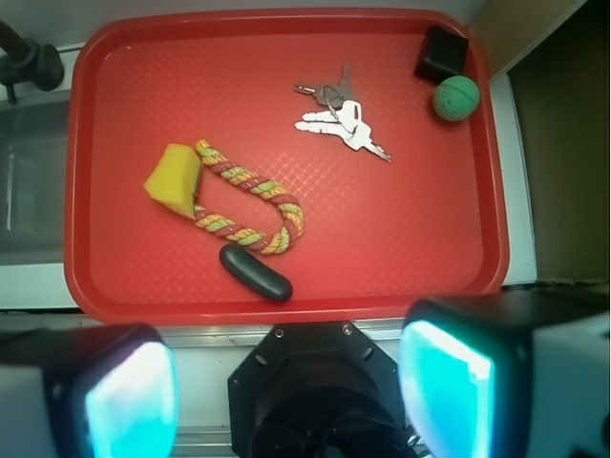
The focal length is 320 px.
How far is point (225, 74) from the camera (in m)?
0.306
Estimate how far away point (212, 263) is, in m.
0.288
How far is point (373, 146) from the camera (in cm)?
29.8
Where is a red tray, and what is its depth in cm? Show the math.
Position in the image: (410, 228)
Opposite edges: (68, 172), (497, 159)
Apparent size = √((497 - 68)² + (172 - 159)²) = 429 px
True size ≈ 40.2 cm
Distance = focal length · true size / apparent size = 320 · 40.2 / 429 = 30.0 cm
